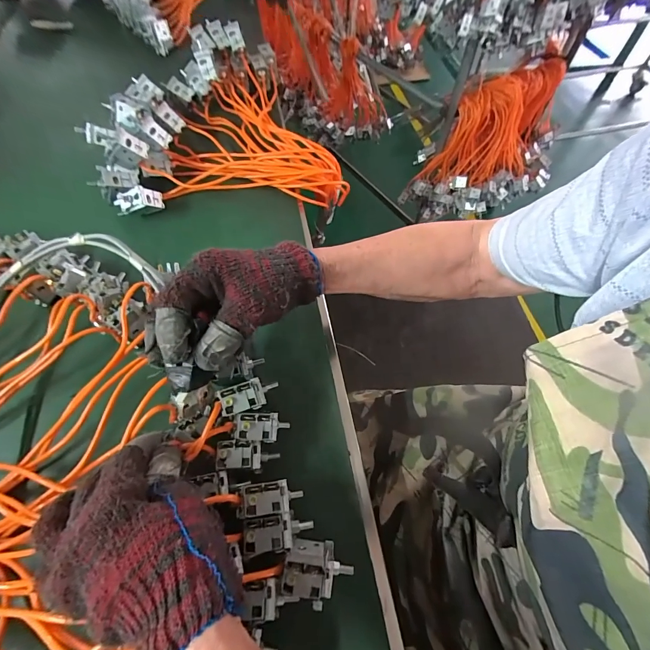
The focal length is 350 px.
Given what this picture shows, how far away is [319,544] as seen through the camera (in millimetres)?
296

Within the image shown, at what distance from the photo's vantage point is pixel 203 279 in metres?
0.281

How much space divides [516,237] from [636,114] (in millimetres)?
2566

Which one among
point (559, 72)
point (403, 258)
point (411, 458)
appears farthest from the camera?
point (559, 72)

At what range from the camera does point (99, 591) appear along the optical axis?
19.5 centimetres

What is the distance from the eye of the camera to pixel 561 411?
192 millimetres

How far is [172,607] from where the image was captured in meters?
0.191

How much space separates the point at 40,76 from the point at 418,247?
89.3cm

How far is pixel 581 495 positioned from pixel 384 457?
0.262 metres

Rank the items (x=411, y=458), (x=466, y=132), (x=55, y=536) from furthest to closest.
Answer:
1. (x=466, y=132)
2. (x=411, y=458)
3. (x=55, y=536)

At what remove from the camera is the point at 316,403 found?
36.3 cm

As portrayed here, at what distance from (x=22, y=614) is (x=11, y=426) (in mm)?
187

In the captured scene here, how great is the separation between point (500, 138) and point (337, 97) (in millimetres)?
573

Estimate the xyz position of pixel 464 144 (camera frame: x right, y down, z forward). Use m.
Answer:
(0.408, -0.529, 1.024)

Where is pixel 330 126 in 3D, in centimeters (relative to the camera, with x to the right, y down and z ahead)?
(2.1, -72.0, 126.5)

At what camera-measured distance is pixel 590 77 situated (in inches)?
72.84

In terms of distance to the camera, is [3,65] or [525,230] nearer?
[525,230]

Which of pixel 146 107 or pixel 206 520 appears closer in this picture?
pixel 206 520

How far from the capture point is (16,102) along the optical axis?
68.6cm

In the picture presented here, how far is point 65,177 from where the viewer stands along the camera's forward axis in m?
0.570

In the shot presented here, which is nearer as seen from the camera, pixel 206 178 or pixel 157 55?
pixel 206 178

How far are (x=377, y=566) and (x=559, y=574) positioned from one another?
0.162 metres

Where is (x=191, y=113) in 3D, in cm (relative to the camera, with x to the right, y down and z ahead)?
(-23.8, -37.6, 62.1)
